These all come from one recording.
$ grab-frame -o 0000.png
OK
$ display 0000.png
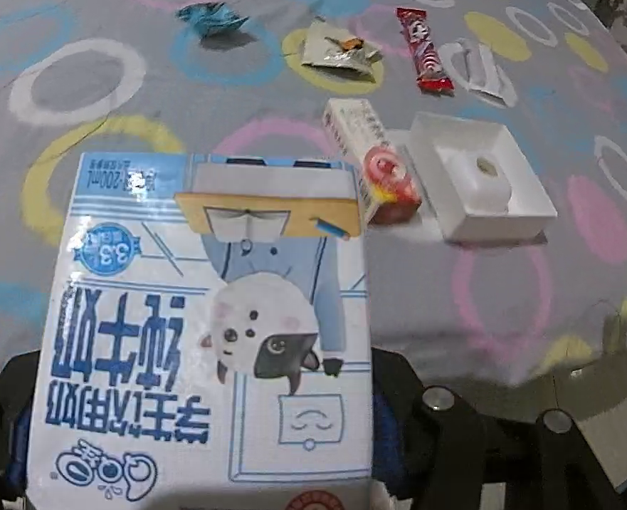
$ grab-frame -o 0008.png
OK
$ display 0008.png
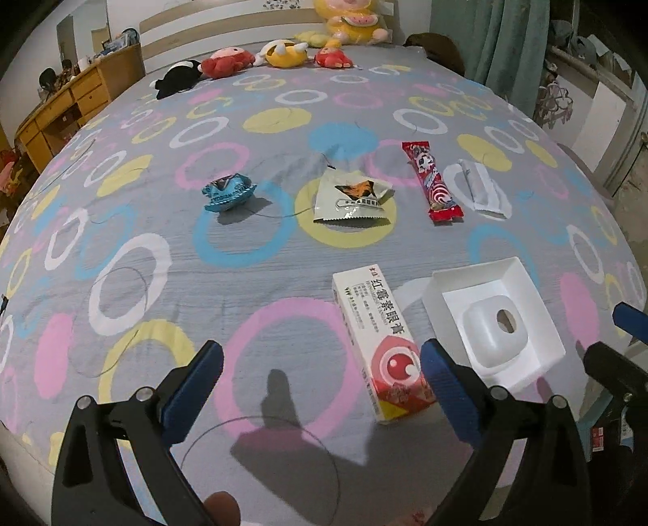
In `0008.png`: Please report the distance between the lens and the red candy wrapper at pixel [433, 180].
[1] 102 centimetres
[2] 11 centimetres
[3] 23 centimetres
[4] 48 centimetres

3

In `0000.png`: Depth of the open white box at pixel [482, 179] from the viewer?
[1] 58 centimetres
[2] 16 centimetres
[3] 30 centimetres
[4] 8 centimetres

3

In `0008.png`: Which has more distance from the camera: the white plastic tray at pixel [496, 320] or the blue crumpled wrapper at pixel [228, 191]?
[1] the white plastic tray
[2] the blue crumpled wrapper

2

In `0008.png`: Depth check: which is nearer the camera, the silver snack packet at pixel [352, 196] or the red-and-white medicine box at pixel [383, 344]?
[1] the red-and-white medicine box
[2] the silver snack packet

1

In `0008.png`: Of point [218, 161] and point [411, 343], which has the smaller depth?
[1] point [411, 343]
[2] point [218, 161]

1

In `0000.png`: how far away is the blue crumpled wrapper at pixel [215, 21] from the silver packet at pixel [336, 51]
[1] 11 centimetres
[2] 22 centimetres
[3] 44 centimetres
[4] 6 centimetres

1

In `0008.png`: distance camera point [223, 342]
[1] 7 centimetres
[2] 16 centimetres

2

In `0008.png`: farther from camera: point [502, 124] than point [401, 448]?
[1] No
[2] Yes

2

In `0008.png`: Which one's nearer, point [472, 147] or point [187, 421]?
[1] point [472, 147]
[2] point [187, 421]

2

